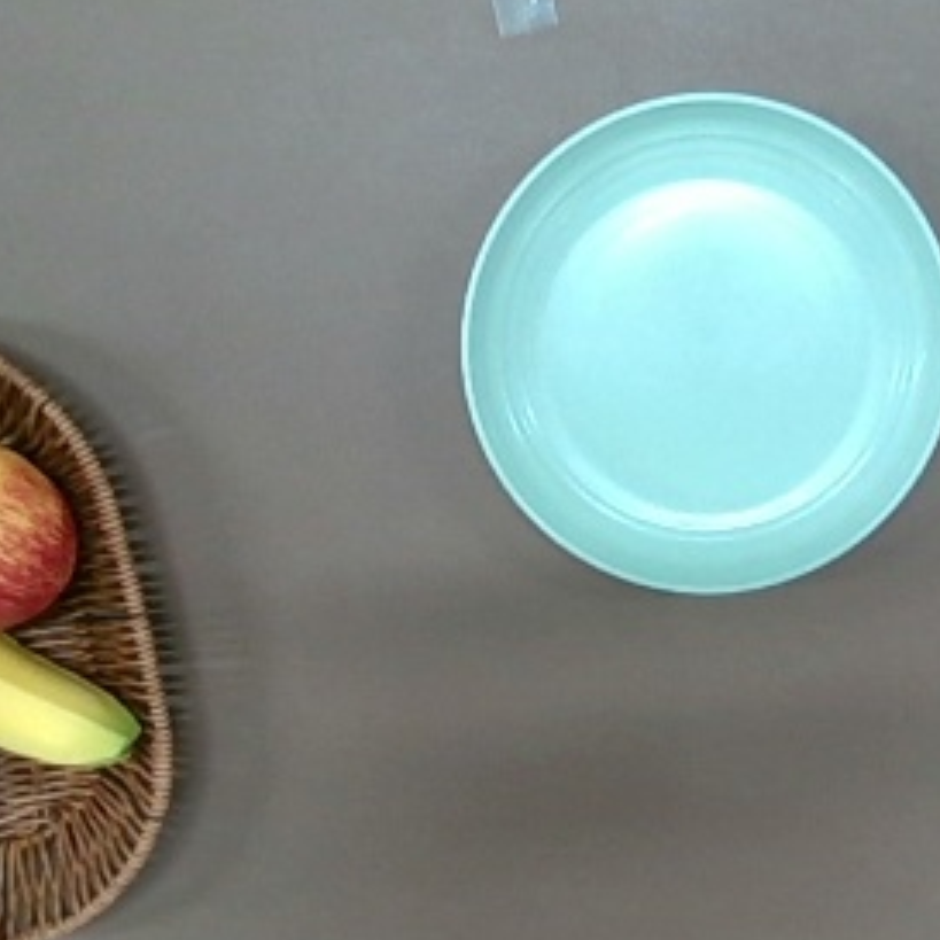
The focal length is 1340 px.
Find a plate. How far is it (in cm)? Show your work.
Location: (711, 342)
Edge pixels: (709, 94), (709, 593)
Apparent span = 593 - 94 = 499 px
True span ≈ 19.9 cm
Depth = focal length · true span / apparent span = 1340 · 19.9 / 499 = 53.4 cm
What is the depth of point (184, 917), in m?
0.610
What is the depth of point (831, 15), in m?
0.528
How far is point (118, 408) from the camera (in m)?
0.563
